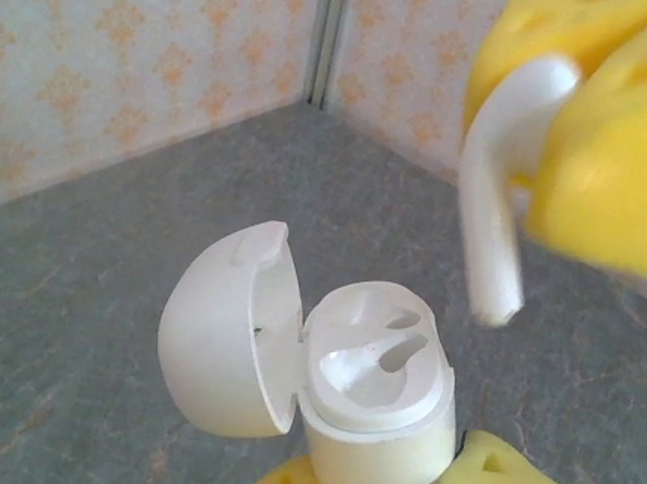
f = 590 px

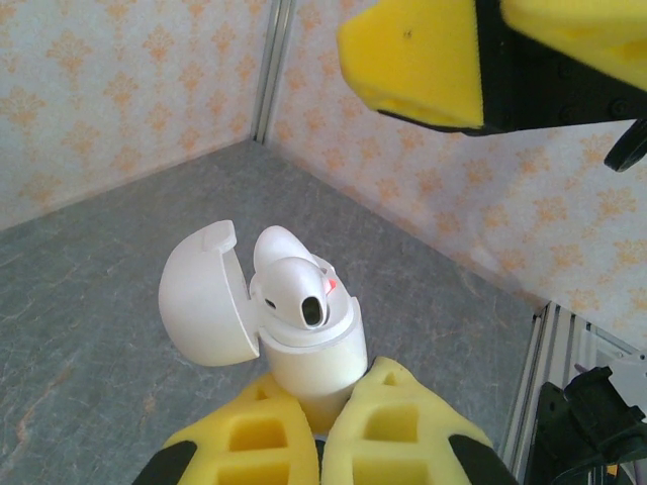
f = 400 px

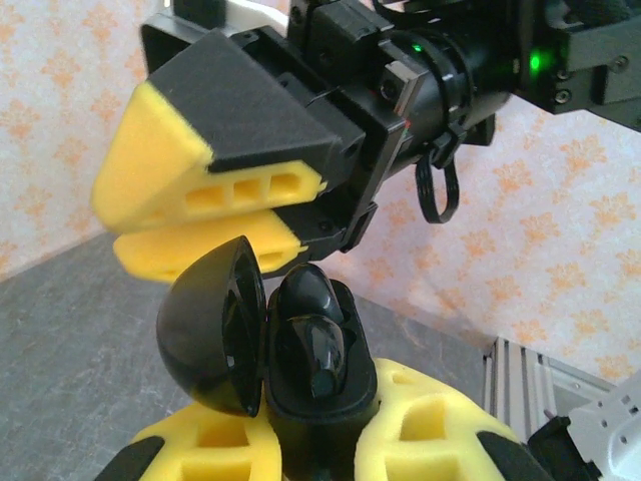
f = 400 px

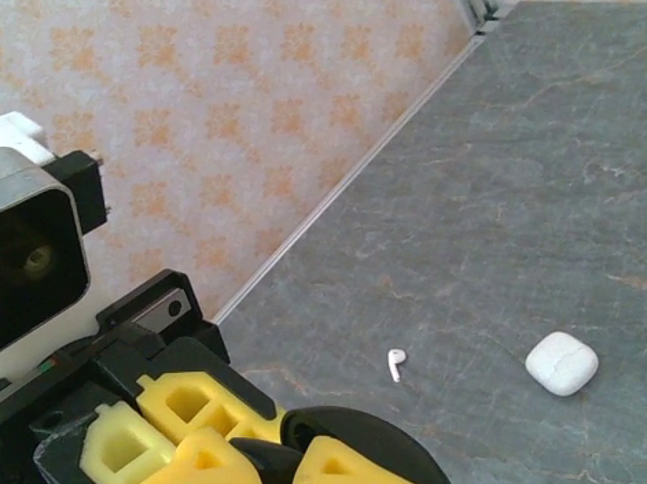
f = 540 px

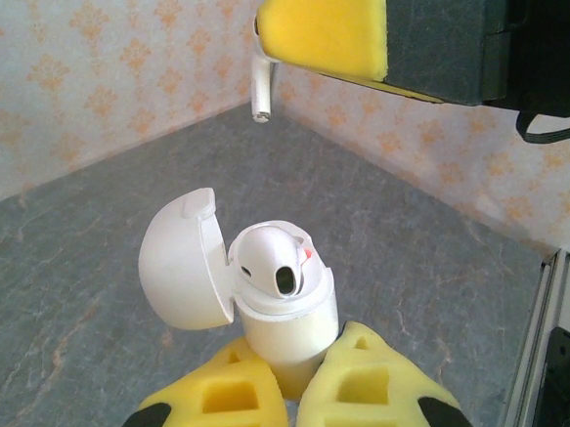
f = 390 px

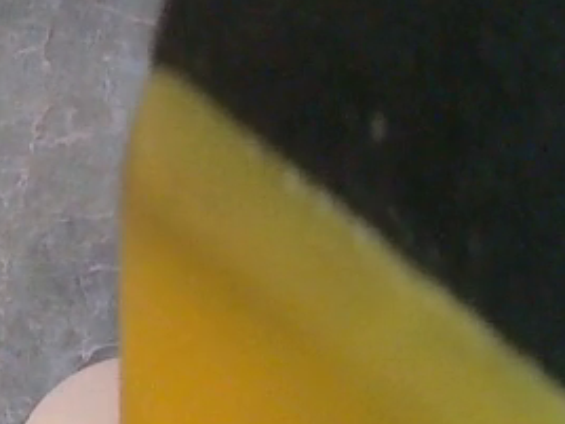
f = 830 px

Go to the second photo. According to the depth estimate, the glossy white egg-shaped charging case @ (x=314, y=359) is 2.8 in from the camera.
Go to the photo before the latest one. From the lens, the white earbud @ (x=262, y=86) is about 4.9 in away.
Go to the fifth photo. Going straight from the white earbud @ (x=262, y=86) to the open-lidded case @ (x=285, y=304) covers 3.1 in.
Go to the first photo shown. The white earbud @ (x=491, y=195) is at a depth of 2.7 in.
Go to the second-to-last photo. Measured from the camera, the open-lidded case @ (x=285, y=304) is 2.8 in away.
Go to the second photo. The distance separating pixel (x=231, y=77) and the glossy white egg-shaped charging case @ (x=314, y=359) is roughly 32.6 in.
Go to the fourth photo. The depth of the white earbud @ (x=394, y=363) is 20.7 in.
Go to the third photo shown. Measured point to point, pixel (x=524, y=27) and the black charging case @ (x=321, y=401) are 7.5 in apart.
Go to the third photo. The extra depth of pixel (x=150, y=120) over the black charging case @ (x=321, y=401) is 1.4 in.
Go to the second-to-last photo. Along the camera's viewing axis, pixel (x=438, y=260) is 25.1 in out.
